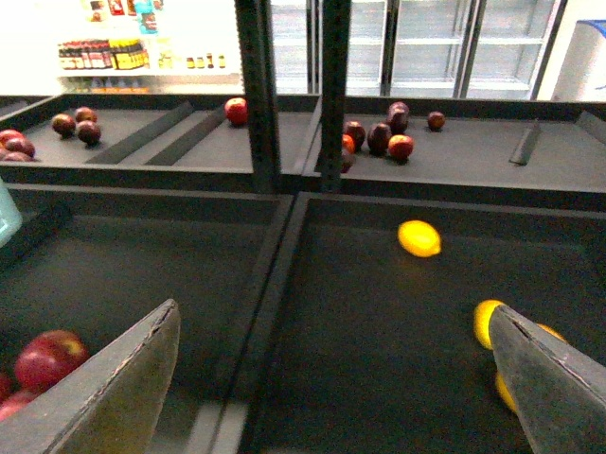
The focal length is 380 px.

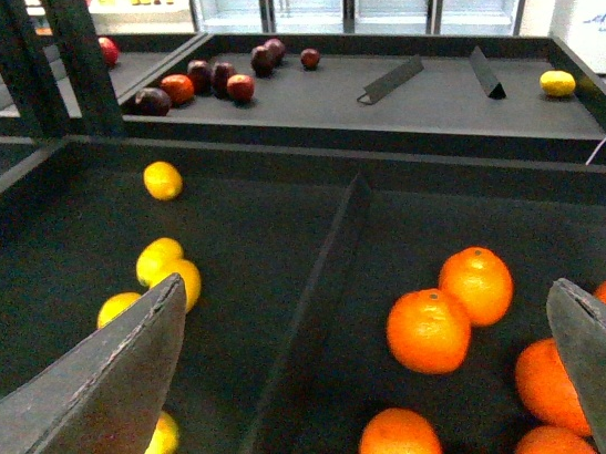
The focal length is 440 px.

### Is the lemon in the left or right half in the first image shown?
right

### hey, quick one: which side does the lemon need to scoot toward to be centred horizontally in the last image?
right

